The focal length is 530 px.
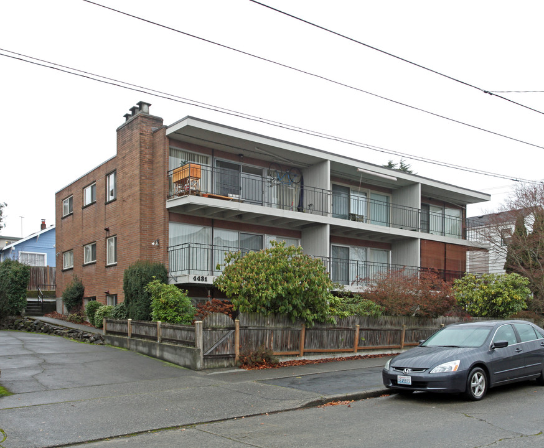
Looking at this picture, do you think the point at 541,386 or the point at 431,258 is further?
the point at 431,258

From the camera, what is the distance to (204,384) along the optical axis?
438 inches

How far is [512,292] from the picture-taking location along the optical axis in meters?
20.2

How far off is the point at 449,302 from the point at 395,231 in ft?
19.1

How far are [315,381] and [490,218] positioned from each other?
1881 centimetres

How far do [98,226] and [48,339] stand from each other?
592 centimetres

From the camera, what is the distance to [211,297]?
19.5 meters

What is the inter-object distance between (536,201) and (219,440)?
74.8 ft

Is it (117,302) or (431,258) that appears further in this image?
(431,258)

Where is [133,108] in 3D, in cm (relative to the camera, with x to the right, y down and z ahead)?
(-536, -447, 2064)

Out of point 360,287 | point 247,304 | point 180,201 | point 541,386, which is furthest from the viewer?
point 360,287

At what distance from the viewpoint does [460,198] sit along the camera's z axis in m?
29.2

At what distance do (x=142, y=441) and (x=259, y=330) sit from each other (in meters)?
6.89

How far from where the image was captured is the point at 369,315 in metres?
17.0

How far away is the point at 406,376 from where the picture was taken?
952cm

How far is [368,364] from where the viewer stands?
573 inches

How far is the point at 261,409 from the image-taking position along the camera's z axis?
29.6 ft

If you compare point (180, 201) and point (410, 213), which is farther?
point (410, 213)

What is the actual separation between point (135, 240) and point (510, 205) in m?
18.2

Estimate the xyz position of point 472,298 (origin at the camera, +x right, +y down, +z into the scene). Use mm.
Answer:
(7852, 2934, 20844)

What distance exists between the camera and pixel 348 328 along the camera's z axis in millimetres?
16062

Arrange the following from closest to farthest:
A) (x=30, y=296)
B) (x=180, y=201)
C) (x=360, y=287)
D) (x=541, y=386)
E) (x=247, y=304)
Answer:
(x=541, y=386)
(x=247, y=304)
(x=180, y=201)
(x=360, y=287)
(x=30, y=296)

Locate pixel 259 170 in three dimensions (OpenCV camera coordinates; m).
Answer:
(-0.53, -2.24, 22.17)
